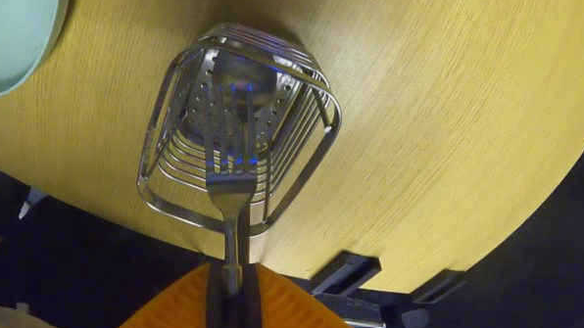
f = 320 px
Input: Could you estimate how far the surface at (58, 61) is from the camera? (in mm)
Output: 197 mm
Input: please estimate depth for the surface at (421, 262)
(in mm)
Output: 362 mm
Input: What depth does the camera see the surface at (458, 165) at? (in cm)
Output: 27.5 cm
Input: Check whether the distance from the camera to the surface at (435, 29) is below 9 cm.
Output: nope
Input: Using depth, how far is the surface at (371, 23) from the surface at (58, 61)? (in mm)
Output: 246 mm
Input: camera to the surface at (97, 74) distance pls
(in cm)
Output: 20.9 cm
